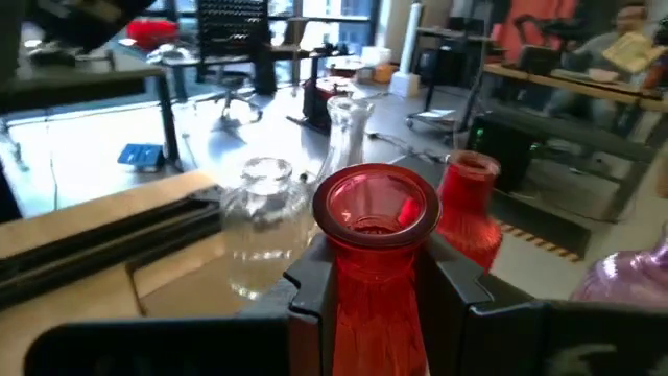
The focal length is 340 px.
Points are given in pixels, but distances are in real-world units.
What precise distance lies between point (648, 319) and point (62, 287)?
54.1 cm

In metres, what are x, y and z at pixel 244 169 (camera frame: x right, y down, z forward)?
(-0.062, -0.012, 0.218)

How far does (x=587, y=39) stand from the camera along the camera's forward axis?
7.791ft

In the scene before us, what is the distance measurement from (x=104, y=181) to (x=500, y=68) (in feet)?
9.269

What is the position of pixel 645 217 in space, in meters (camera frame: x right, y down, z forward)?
(2.245, 0.222, 2.463)

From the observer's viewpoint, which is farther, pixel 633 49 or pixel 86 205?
pixel 633 49

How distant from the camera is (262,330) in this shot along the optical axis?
3.4 cm

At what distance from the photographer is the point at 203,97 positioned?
336.9cm

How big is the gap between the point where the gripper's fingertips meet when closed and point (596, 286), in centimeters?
13.9

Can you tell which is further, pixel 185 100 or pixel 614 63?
pixel 185 100

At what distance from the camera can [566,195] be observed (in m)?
2.625

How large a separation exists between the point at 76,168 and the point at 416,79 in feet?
12.634

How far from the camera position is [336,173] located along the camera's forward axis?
0.347 ft

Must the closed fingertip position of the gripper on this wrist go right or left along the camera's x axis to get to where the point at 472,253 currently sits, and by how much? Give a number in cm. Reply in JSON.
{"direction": "right", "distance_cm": 6.3}

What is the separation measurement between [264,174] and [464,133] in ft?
10.807

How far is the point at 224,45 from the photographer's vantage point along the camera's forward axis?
6.475 feet

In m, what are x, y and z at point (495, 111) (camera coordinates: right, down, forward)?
(1.183, -0.583, 2.575)

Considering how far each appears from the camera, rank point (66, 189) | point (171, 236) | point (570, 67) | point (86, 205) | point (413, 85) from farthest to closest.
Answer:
1. point (413, 85)
2. point (570, 67)
3. point (66, 189)
4. point (86, 205)
5. point (171, 236)

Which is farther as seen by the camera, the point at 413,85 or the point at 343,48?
the point at 413,85

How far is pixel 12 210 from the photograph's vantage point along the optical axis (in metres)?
0.682

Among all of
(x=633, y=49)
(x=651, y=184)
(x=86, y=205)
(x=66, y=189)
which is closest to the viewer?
(x=86, y=205)

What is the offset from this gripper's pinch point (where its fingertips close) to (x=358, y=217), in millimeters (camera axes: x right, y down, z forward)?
(-5, -9, 0)

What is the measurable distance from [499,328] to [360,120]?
0.691 feet

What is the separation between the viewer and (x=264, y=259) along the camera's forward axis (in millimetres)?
229

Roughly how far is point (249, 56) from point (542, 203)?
2.288m

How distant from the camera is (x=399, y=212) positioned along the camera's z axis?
0.356 ft

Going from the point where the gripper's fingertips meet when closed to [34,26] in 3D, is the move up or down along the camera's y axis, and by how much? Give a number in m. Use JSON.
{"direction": "up", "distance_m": 0.096}
